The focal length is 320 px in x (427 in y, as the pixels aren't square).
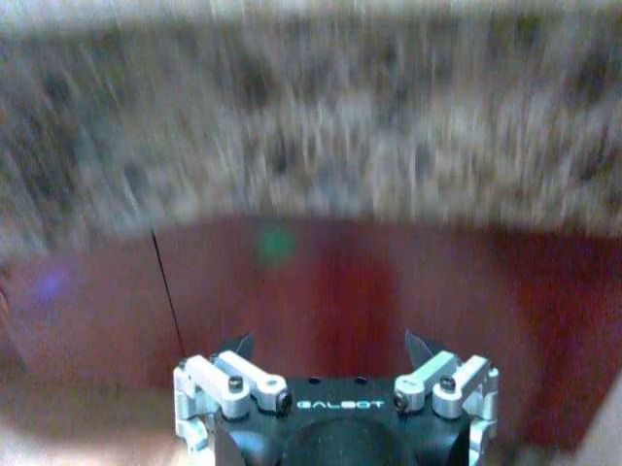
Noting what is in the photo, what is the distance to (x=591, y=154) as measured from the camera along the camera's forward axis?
0.340 metres

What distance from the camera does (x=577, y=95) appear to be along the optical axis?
1.058 ft

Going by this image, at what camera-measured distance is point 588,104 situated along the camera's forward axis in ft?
1.062
